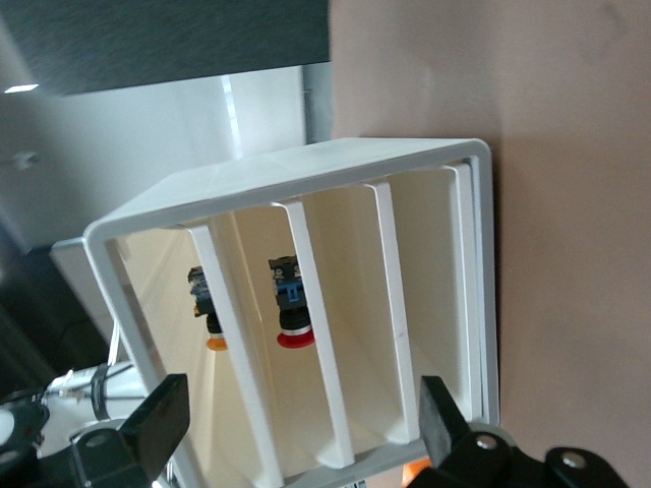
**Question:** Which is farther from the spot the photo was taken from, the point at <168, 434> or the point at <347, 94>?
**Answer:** The point at <347, 94>.

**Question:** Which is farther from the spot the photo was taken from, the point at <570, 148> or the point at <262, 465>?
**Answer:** The point at <262, 465>.

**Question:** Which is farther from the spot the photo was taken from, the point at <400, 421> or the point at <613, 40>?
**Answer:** The point at <400, 421>.

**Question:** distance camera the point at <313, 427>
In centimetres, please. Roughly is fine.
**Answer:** 39 cm.

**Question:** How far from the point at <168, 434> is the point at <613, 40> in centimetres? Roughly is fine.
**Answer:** 27 cm.

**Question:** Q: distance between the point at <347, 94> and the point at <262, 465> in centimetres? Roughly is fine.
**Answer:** 53 cm.

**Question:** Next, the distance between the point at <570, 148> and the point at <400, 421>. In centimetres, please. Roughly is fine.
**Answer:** 29 cm.

